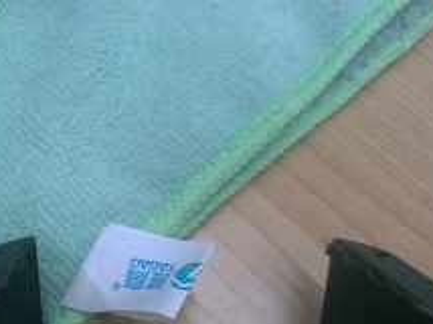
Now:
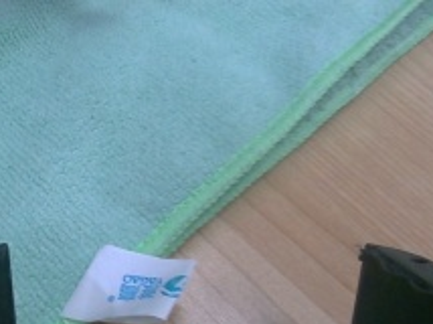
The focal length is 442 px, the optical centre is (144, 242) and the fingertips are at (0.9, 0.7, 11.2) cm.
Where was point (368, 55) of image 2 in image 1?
[420, 2]
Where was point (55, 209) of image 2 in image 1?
[55, 175]
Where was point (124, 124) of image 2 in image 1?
[134, 80]
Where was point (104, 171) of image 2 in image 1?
[111, 133]
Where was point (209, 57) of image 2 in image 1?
[232, 3]
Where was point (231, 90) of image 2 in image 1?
[257, 40]
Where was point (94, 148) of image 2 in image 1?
[100, 106]
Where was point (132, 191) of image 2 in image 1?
[143, 157]
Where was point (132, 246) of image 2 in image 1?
[142, 222]
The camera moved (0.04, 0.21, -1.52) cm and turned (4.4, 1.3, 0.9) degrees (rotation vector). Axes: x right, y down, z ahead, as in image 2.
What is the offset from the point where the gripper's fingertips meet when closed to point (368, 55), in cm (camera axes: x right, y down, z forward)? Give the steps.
In image 1: (420, 2)
Lens distortion: small
With the camera's turn undone = (420, 2) rotated by (-4.4, -1.3, -0.9) degrees = (393, 43)
Shift in x = 393 - 368 = 25 px
Pixels from centre = 393 - 144 = 249 px
Depth = (focal length · move right - pixels from centre · move ahead) / shift = (442 · 0.04 - 249 · (-1.52)) / 25 = (17.68 - (-378.48)) / 25 = 396.16 / 25 = 15.8 cm
Right of the camera = (x - centre x) · depth / focal length = (368 - 144) · 15.8 / 442 = 8.0 cm
Down from the camera = (y - centre y) · depth / focal length = (55 - 242) · 15.8 / 442 = -6.7 cm
Offset = (right, down, depth) - fingertips = (8.0, -6.7, 15.8) - (0.9, 0.7, 11.2) = (7.1, -7.4, 4.6) cm
Between the fingers? no
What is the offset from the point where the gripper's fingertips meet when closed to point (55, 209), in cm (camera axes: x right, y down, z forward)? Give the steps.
In image 1: (55, 175)
Lens distortion: small
With the camera's turn undone = (55, 175) rotated by (-4.4, -1.3, -0.9) degrees = (45, 211)
Shift in x = 45 - 55 = -10 px
Pixels from centre = 45 - 144 = -99 px
Depth = (focal length · move right - pixels from centre · move ahead) / shift = (442 · 0.04 - (-99) · (-1.52)) / (-10) = (17.68 - 150.48) / (-10) = -132.8 / (-10) = 13.3 cm
Right of the camera = (x - centre x) · depth / focal length = (55 - 144) · 13.3 / 442 = -2.7 cm
Down from the camera = (y - centre y) · depth / focal length = (209 - 242) · 13.3 / 442 = -1.0 cm
Offset = (right, down, depth) - fingertips = (-2.7, -1.0, 13.3) - (0.9, 0.7, 11.2) = (-3.6, -1.7, 2.1) cm
Between the fingers? no
